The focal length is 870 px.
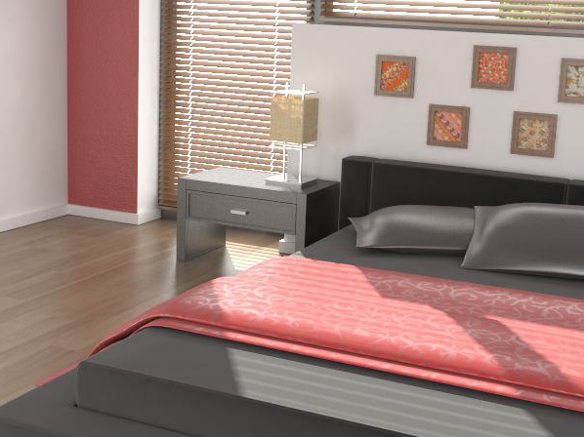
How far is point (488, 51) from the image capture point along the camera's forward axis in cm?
394

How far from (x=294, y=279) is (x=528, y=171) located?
1539mm

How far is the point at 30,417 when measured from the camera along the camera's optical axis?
2.27 m

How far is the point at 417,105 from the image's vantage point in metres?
4.15

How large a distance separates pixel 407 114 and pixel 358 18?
2.24 feet

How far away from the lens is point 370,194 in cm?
415

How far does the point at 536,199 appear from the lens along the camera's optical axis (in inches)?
149

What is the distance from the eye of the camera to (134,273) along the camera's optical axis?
416 centimetres

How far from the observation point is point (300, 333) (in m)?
2.43

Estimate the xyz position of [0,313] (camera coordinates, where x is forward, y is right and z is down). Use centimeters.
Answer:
(357, -116, 38)

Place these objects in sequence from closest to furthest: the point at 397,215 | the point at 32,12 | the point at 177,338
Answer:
the point at 177,338 → the point at 397,215 → the point at 32,12

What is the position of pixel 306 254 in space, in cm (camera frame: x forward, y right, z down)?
(341, 6, 14)

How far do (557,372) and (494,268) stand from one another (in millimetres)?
1076

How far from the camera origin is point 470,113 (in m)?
4.04

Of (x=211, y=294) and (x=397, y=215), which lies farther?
(x=397, y=215)

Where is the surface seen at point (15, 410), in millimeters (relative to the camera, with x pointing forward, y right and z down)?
(2301, -704, 488)

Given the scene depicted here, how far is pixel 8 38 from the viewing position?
15.4 ft

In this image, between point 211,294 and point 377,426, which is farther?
point 211,294

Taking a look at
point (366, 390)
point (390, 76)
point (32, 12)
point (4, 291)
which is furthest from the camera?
point (32, 12)

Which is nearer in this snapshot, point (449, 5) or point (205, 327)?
point (205, 327)

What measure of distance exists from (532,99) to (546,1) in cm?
54

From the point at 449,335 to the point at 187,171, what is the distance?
2970mm

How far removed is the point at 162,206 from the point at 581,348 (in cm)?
331
